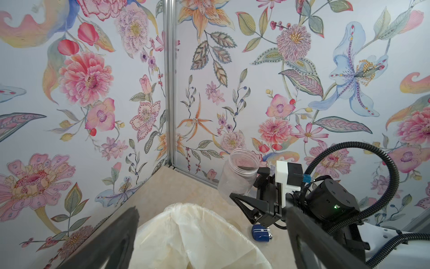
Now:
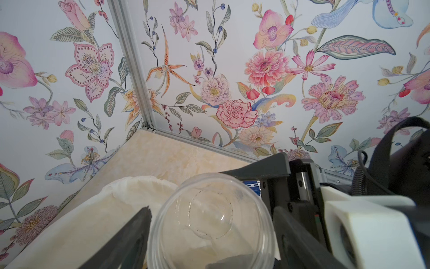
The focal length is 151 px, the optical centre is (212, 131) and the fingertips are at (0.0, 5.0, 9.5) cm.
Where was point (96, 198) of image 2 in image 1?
[161, 215]
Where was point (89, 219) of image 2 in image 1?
[155, 231]
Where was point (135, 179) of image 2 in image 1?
[185, 205]
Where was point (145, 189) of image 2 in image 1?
[191, 213]
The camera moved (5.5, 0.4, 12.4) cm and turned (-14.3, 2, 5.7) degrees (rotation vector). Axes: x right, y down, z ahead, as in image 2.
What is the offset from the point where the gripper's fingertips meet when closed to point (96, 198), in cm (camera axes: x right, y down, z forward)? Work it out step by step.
Match in image 1: (161, 215)
Lens distortion: small
Without the rotation = (161, 215) rotated by (14.3, -2, -5.7) degrees = (167, 176)
Parallax in x = 167 - 96 = 71 px
Pixels from centre = 167 - 212 = -45 px
Depth = (focal length · move right - pixels from centre · move ahead) / parallax = (151 · 5.5 - (-45) · 12.4) / 71 = (830.5 - (-558)) / 71 = 1388.5 / 71 = 19.6 cm
Right of the camera ≈ -15.1 cm
Down from the camera ≈ 8.2 cm
From the fingertips = (right, down, depth) - fingertips = (-15.1, 8.2, 19.6) - (0.0, 5.0, 9.5) = (-15.1, 3.2, 10.1) cm
Is that point where the fingertips would close? no
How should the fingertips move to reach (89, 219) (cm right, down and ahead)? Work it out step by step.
Match in image 1: (155, 231)
Lens distortion: small
Without the rotation = (155, 231) rotated by (14.3, -2, -5.7) degrees = (164, 189)
Parallax in x = 164 - 89 = 75 px
Pixels from centre = 164 - 212 = -48 px
Depth = (focal length · move right - pixels from centre · move ahead) / parallax = (151 · 5.5 - (-48) · 12.4) / 75 = (830.5 - (-595.2)) / 75 = 1425.7 / 75 = 19.0 cm
Right of the camera ≈ -15.6 cm
Down from the camera ≈ 10.5 cm
From the fingertips = (right, down, depth) - fingertips = (-15.6, 10.5, 19.0) - (0.0, 5.0, 9.5) = (-15.6, 5.5, 9.5) cm
Is that point where the fingertips would close? no
